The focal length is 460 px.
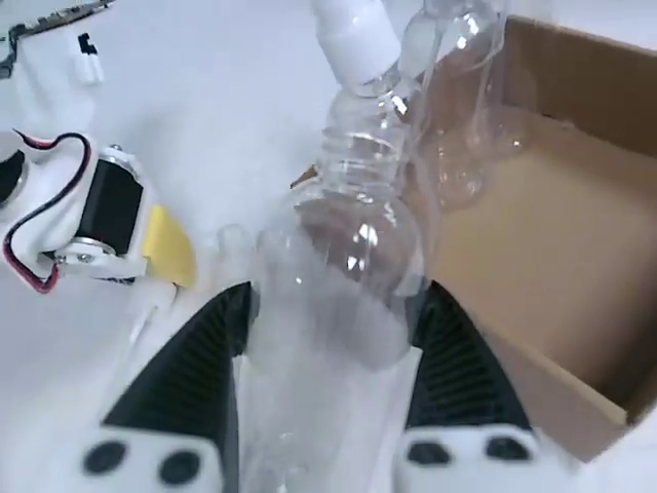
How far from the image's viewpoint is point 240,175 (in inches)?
11.97

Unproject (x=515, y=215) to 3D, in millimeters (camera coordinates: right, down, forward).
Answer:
(91, -16, 239)

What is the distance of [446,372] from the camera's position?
0.101 m

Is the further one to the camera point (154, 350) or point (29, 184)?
point (154, 350)

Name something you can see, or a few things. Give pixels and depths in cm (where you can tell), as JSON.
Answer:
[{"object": "capped bottle", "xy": [359, 62], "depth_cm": 13.4}, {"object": "box floor", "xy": [513, 236], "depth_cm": 23.2}, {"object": "clear uncapped bottle", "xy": [334, 293]}]

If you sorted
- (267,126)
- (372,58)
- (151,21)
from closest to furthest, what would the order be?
(372,58), (267,126), (151,21)

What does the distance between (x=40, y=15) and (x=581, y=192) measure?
1.968 ft

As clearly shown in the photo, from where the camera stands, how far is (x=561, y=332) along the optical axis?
0.652 ft

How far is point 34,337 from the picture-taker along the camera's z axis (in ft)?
0.843

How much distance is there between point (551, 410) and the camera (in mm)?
155

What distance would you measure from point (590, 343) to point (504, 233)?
2.57 inches

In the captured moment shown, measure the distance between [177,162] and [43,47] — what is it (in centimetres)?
29.2

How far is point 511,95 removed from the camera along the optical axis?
0.833 feet

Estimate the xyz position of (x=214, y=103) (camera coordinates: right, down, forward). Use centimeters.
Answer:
(-9.7, -11.1, 35.9)

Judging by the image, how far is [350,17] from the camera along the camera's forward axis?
127 millimetres

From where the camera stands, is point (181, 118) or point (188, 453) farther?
point (181, 118)

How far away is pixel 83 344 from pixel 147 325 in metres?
0.036

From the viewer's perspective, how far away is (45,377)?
240 millimetres
